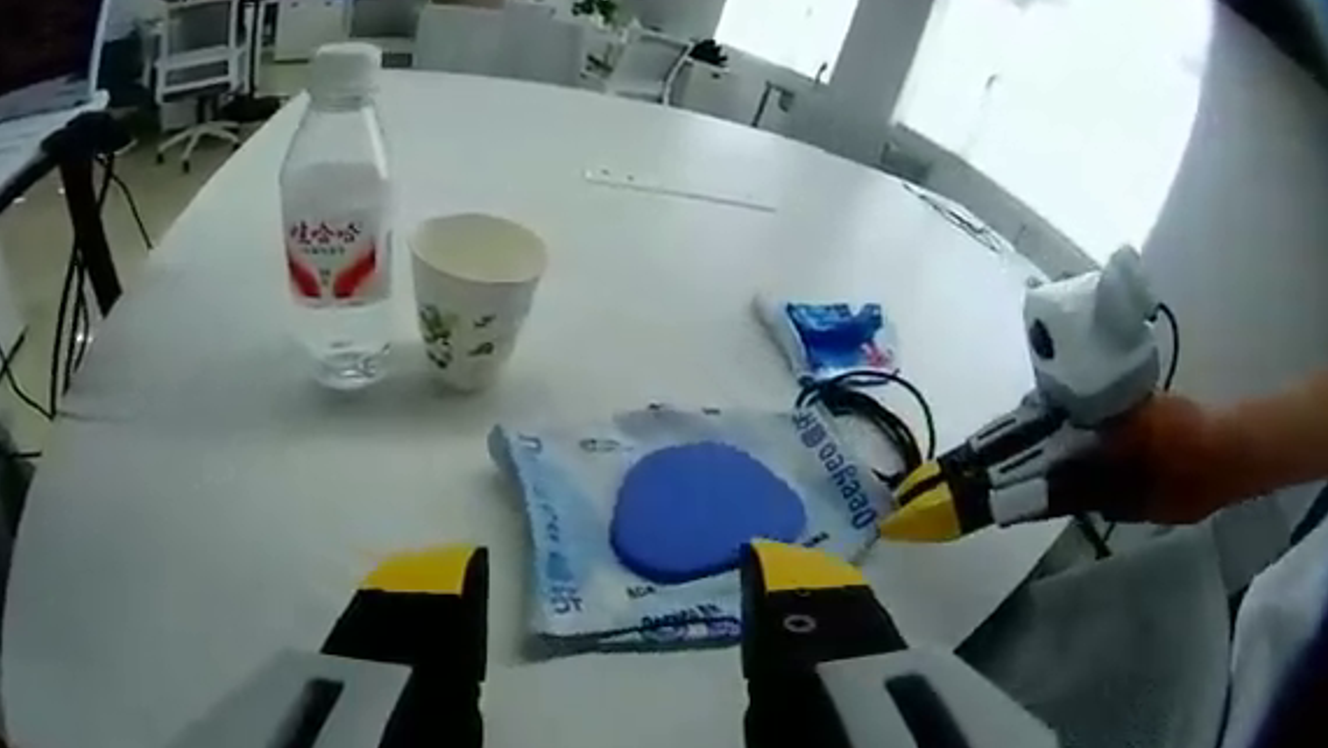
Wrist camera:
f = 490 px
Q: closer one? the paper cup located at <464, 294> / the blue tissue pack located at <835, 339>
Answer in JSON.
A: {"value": "paper cup"}
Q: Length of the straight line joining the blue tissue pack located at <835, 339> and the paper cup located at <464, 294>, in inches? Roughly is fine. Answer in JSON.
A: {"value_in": 12}
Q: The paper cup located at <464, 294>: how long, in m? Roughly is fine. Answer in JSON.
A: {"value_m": 0.10}
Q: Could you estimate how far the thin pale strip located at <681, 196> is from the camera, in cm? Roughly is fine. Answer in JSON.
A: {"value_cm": 61}
